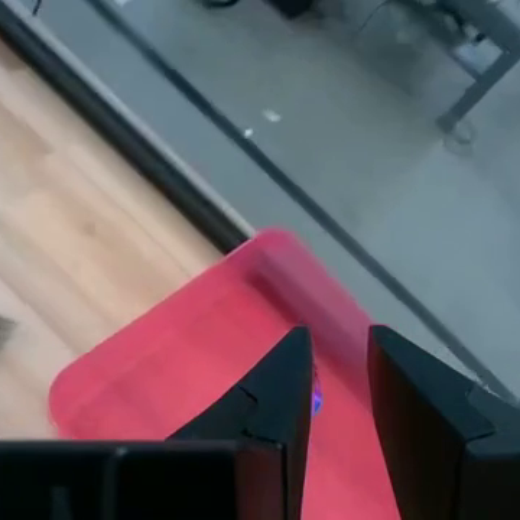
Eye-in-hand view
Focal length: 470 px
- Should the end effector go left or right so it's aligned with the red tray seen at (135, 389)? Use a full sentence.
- The side of the gripper that the red tray seen at (135, 389) is on is the left.
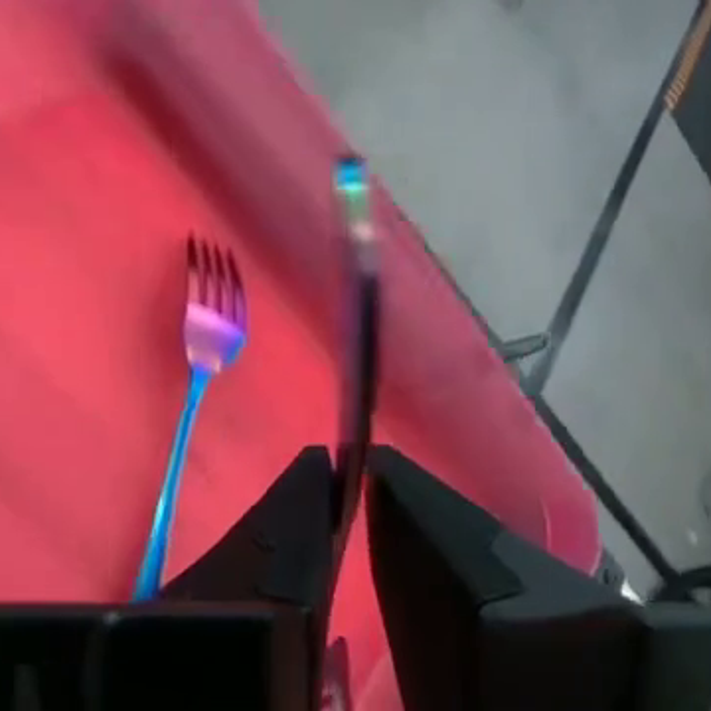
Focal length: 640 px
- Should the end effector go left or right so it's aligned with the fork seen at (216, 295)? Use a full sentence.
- The side of the gripper that the fork seen at (216, 295) is on is the left.
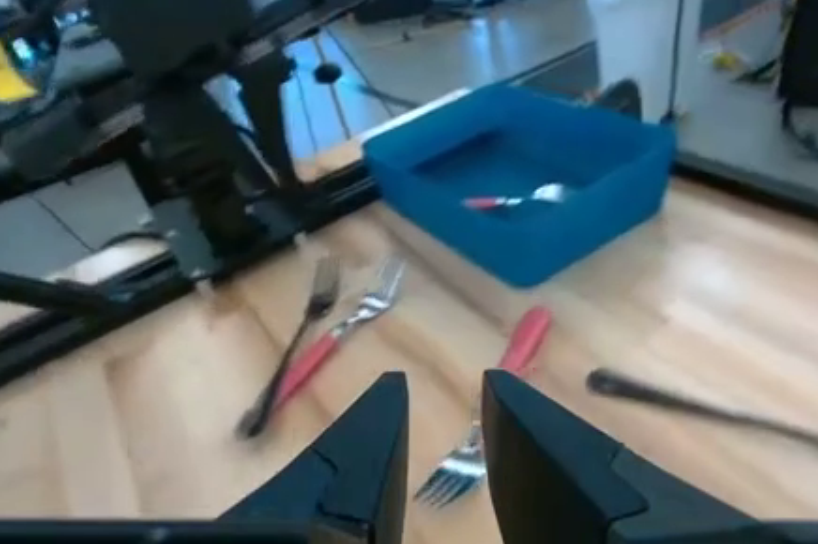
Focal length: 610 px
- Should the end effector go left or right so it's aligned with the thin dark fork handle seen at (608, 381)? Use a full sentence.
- The side of the gripper that the thin dark fork handle seen at (608, 381) is on is the right.
